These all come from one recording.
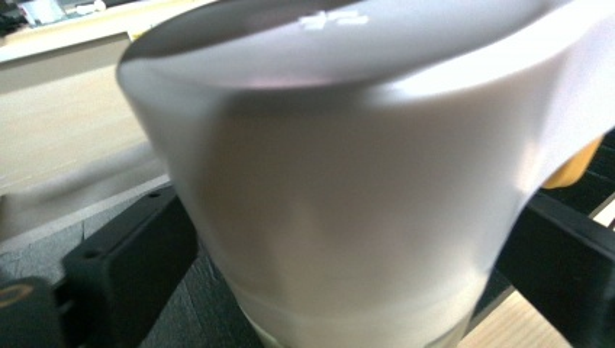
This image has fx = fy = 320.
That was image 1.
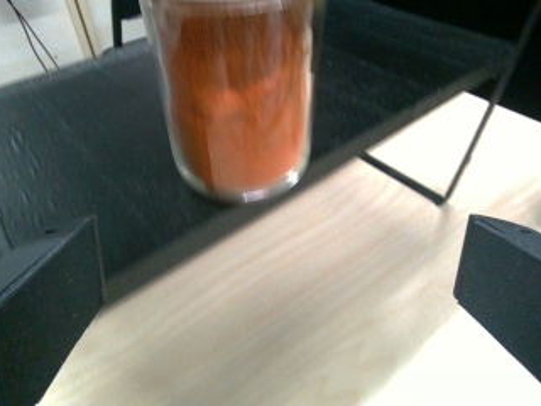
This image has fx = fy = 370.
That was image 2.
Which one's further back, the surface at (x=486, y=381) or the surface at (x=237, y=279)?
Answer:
the surface at (x=237, y=279)
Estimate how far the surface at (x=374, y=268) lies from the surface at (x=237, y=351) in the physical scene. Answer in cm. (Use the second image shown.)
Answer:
about 12 cm
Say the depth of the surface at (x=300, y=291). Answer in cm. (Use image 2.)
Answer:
about 28 cm
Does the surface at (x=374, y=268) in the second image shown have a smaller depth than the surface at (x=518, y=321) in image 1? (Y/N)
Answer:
N
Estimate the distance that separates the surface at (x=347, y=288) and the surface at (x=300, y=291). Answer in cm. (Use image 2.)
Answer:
about 4 cm
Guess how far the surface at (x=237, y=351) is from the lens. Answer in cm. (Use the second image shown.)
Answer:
about 24 cm
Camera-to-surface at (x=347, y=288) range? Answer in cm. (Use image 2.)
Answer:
about 28 cm
